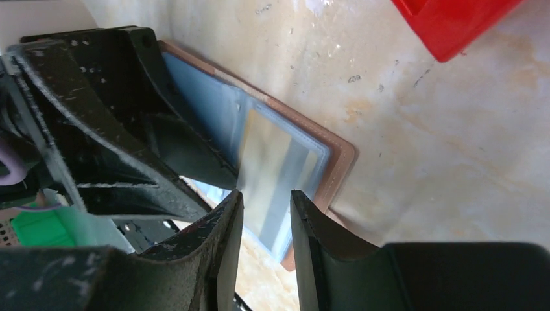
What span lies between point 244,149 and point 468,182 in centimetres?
12.0

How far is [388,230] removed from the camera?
0.460 ft

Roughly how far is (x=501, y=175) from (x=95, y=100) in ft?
0.613

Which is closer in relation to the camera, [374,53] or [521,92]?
[521,92]

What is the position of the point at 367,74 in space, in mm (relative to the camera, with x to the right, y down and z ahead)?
(41, -37, 123)

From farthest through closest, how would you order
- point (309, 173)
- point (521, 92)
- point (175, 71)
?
point (175, 71) → point (309, 173) → point (521, 92)

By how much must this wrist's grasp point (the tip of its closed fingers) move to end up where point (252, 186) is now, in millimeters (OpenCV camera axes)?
(-11, -1, 35)

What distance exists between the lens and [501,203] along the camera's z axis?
10.6 centimetres

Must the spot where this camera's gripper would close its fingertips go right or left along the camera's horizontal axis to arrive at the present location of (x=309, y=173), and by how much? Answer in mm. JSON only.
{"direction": "right", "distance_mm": 22}

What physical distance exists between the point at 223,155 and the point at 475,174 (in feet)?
0.456

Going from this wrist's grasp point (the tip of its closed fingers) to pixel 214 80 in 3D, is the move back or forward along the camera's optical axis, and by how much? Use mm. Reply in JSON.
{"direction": "forward", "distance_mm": 28}

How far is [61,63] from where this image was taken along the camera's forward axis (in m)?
0.136

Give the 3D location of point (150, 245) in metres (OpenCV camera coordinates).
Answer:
(-0.153, 0.108, 0.343)

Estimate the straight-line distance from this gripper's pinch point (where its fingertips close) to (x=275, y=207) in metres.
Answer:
0.030

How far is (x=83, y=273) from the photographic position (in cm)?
3.1

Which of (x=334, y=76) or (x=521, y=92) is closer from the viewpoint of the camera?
(x=521, y=92)

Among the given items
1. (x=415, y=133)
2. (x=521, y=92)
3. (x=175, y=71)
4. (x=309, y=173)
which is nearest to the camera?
(x=521, y=92)

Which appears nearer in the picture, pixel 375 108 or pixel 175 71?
pixel 375 108

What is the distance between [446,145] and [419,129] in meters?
0.012

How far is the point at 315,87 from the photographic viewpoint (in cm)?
14.1

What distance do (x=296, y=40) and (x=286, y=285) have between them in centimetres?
16.8

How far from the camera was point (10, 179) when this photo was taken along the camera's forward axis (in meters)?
0.157

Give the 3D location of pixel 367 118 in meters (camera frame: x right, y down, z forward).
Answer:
(0.043, -0.018, 0.129)

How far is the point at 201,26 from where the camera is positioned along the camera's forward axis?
0.586 ft

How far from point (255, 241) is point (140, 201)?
8.2 centimetres

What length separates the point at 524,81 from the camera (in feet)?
0.302

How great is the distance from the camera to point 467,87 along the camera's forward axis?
0.102m
